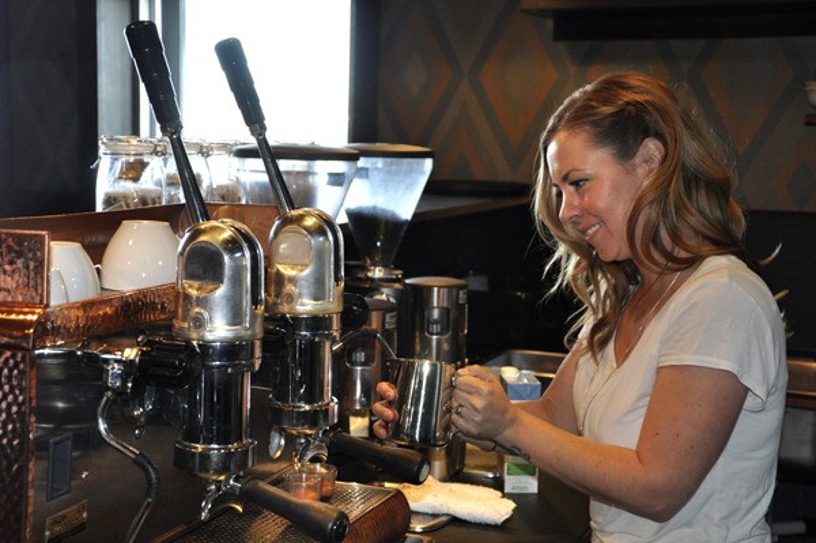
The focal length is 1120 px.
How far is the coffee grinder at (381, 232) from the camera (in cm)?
204.5
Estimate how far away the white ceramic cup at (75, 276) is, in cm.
100.1
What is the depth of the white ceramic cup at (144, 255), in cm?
113.2
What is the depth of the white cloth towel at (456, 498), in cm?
158.6
